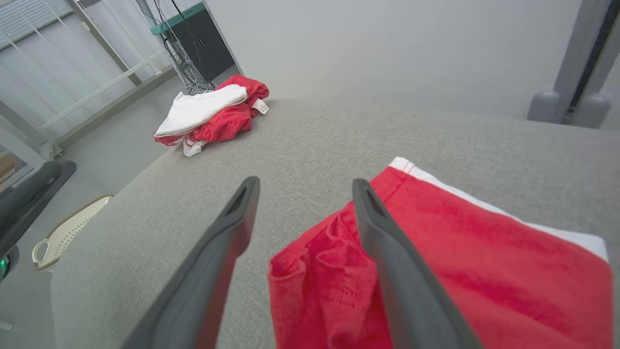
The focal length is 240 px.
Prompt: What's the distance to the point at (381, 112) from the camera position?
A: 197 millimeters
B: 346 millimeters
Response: B

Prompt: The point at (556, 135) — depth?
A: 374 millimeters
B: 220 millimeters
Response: B

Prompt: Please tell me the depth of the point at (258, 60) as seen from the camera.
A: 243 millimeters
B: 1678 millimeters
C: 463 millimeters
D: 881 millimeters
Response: D

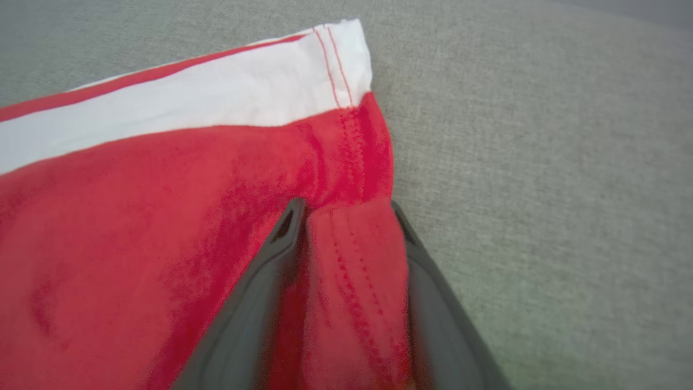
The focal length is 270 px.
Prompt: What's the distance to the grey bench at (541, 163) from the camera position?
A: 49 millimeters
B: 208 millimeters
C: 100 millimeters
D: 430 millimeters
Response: C

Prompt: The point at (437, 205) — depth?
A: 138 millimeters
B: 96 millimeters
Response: B

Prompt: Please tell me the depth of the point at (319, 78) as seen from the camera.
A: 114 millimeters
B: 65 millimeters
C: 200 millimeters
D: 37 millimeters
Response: A

